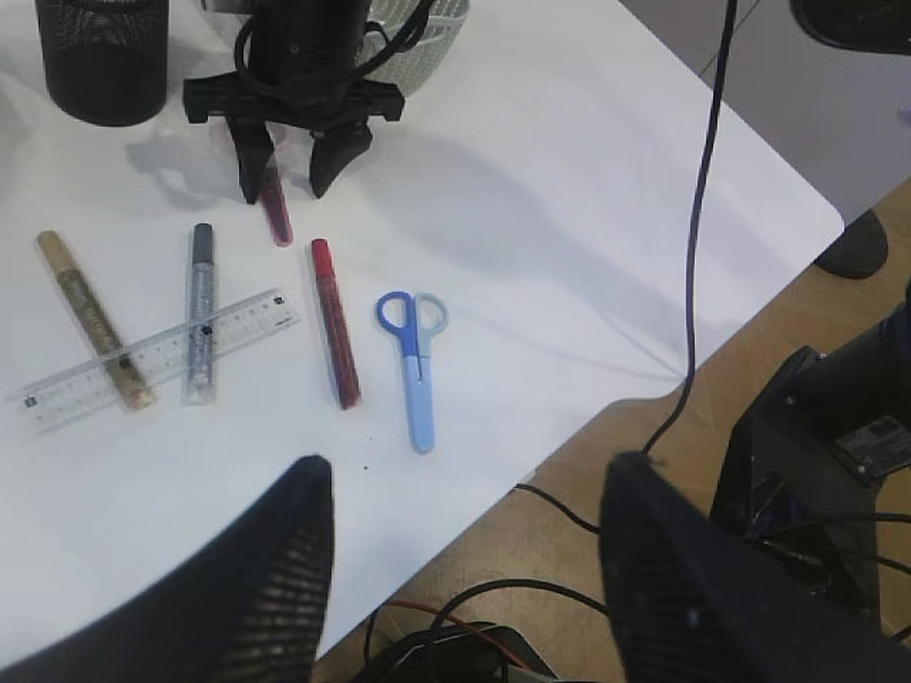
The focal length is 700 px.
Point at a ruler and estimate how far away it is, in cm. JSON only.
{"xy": [77, 392], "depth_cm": 39.4}
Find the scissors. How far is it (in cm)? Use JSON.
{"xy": [413, 335], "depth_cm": 48.8}
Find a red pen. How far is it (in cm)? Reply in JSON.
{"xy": [330, 302], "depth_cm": 47.6}
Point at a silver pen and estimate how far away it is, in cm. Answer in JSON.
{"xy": [201, 302], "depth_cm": 44.2}
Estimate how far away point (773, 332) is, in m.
1.87
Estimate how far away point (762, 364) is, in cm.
179.4
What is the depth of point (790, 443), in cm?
54.2
